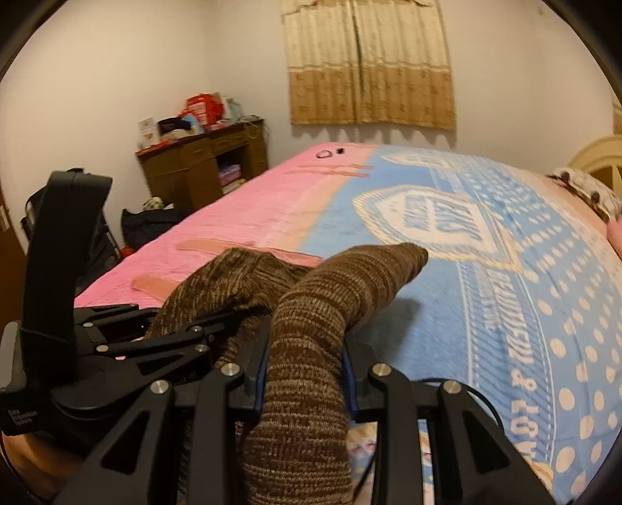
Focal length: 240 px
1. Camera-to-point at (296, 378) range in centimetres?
8.0
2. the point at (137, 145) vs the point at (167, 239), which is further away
point at (137, 145)
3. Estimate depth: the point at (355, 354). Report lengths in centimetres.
8.8
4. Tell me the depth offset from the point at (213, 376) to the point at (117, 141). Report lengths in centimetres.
111.8
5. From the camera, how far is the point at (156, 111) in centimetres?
141.6
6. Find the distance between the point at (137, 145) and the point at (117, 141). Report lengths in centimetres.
19.8
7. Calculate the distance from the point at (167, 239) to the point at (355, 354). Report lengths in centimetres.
48.7
